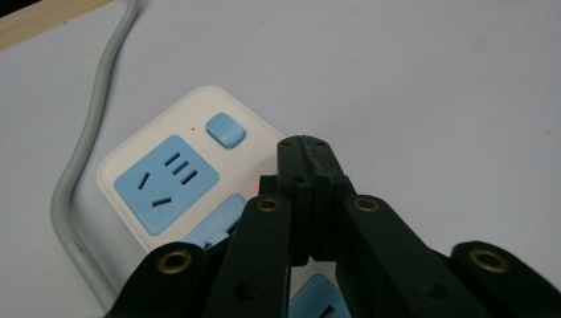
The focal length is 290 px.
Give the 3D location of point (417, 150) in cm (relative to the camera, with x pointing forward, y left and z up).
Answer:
(14.6, -7.0, 0.5)

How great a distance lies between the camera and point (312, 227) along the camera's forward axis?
8.0 cm

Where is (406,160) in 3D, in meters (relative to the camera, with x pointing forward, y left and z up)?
(0.144, -0.063, -0.001)

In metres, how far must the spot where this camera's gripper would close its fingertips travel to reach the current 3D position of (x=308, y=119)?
0.056

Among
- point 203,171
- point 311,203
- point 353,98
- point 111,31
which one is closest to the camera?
point 311,203

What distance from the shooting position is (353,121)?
158 millimetres

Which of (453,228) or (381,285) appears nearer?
(381,285)

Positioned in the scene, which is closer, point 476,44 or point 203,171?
point 203,171

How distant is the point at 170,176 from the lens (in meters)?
0.119

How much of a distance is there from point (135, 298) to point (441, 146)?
148mm

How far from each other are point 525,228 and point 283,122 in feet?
0.402

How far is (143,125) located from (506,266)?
0.175 m

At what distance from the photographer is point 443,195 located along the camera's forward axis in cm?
13.4

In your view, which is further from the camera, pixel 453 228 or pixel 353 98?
pixel 353 98

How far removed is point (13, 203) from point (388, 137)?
0.203 m

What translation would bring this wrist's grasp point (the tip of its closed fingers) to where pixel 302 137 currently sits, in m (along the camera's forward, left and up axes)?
(0.000, 0.001, 0.011)

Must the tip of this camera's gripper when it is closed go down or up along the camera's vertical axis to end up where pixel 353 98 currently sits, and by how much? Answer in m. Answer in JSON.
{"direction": "up", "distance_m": 0.037}

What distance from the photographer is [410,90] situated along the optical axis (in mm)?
165

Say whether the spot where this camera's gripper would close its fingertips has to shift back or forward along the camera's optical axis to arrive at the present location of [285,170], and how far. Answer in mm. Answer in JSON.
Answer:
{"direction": "back", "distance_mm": 25}

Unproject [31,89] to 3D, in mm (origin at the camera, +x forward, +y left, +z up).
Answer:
(195, 171, 48)

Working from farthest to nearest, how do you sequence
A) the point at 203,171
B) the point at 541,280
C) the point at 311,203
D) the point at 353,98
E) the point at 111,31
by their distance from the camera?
the point at 111,31
the point at 353,98
the point at 203,171
the point at 311,203
the point at 541,280

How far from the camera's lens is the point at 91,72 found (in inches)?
7.79

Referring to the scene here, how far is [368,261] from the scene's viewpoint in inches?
2.37

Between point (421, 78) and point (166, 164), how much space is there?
0.486 ft

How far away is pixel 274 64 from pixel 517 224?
153mm

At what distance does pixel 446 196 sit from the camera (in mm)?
134

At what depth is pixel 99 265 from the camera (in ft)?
0.405
